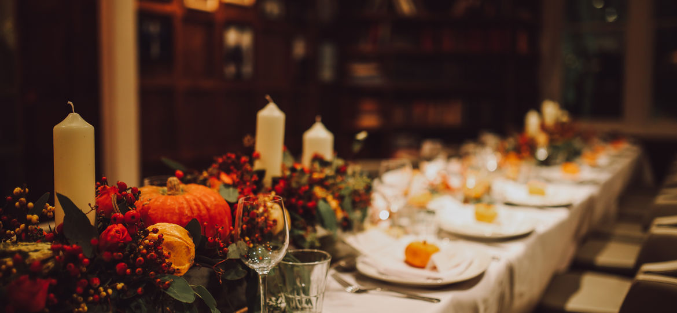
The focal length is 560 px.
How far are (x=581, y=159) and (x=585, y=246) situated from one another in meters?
1.40

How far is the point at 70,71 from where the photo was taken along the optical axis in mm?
3775

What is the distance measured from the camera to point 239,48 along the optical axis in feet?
15.6

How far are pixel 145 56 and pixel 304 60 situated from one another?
164 cm

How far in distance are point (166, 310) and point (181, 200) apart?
25cm

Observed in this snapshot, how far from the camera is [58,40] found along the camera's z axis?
147 inches

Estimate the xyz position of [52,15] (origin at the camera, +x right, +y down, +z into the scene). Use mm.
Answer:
(-1908, -940, 3730)

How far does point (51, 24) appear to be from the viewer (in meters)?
3.73

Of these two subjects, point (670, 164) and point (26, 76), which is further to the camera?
point (670, 164)

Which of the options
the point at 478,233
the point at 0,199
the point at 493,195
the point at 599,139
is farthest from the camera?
the point at 599,139

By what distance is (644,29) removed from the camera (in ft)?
21.1

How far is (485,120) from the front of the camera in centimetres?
612

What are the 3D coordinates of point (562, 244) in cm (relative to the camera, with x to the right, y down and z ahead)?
(80, 32, 200)

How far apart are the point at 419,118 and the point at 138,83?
3060 mm

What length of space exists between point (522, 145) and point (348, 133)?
9.04 feet

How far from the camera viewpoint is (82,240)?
74 centimetres

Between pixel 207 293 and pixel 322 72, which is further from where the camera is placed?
pixel 322 72

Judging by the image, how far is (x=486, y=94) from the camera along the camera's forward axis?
6.23 m

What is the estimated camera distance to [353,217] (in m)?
1.44

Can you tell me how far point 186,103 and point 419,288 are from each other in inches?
142

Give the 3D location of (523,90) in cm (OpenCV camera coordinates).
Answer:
(203, -72, 614)

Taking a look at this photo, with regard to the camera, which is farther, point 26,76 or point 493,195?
point 26,76

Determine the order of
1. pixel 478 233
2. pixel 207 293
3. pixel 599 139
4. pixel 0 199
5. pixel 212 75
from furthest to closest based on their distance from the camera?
1. pixel 599 139
2. pixel 212 75
3. pixel 0 199
4. pixel 478 233
5. pixel 207 293
